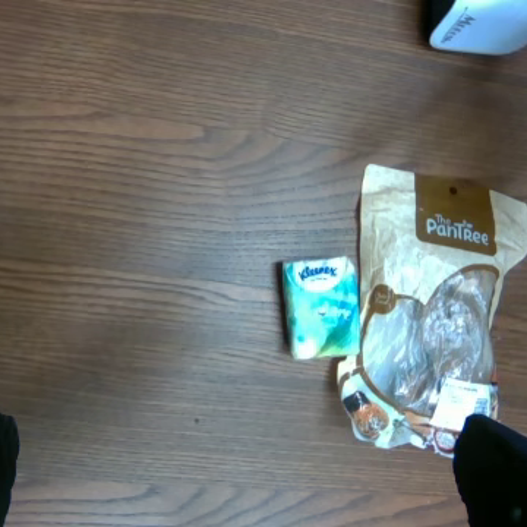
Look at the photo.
- For a two-finger grasp, how wide is the teal packet? Round it.
- 5 cm.
